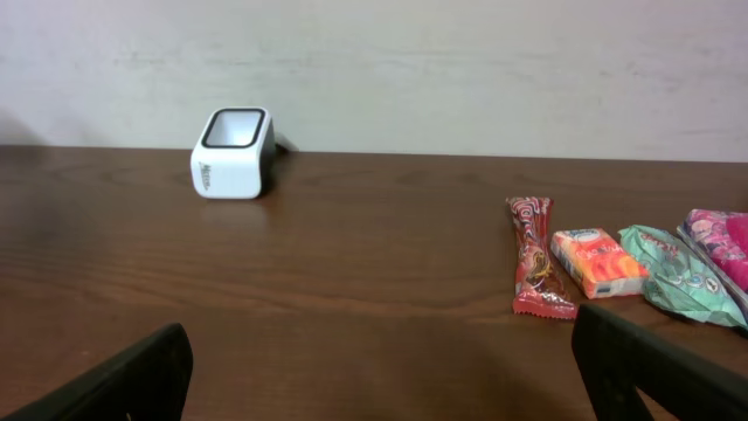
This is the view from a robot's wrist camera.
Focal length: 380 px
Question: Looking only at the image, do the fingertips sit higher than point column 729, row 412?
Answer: Yes.

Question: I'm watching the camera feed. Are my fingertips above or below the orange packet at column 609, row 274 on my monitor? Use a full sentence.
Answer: The fingertips appear below the orange packet at column 609, row 274 in the camera image.

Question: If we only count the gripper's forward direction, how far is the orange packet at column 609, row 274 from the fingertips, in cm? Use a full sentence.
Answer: To be level with the orange packet at column 609, row 274, the gripper must still advance 20.3 cm.

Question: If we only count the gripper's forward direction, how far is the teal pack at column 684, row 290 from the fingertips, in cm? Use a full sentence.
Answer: To be level with the teal pack at column 684, row 290, the gripper must still advance 17.5 cm.

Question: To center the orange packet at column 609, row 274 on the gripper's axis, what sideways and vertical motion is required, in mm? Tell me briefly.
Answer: Shift 206 mm to the right and 116 mm down.

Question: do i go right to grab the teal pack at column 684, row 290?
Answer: Yes.

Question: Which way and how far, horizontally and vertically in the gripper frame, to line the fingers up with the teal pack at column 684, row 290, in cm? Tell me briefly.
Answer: It's 24.9 cm to the right and 11.2 cm down.

